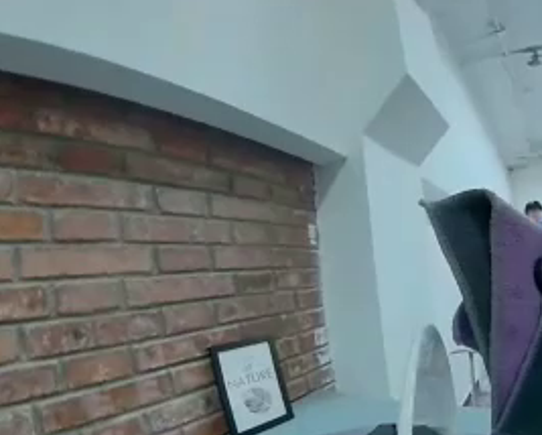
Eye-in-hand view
Give the depth of point column 376, row 234 relative to the camera. approximately 821 millimetres
Which is farther from the spot the photo was taken from, point column 275, row 263 or point column 212, row 419? point column 275, row 263
Tell me how far into the scene point column 435, row 167 sits, measured from the camera. approximately 1387 millimetres
